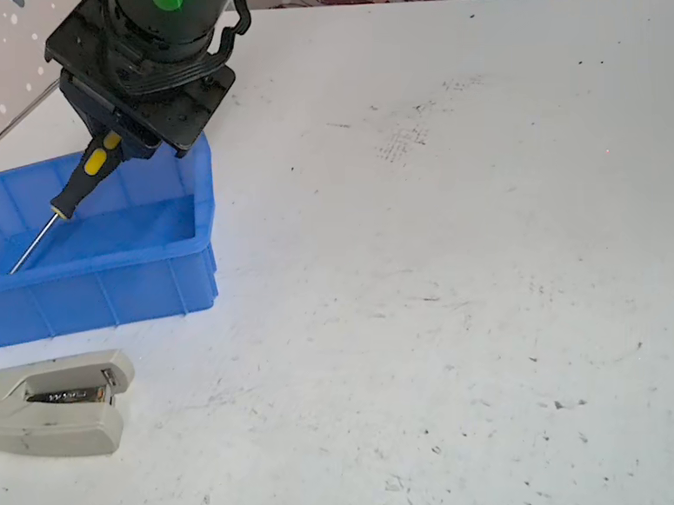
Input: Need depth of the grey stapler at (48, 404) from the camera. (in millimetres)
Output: 299 millimetres
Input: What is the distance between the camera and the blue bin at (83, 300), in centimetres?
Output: 34.9 centimetres
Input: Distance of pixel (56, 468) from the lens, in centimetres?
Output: 30.4 centimetres
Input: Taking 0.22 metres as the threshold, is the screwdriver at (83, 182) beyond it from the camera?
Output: yes
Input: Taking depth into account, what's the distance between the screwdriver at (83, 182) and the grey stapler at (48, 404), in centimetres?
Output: 14.1 centimetres
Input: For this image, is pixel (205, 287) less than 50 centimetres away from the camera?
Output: yes
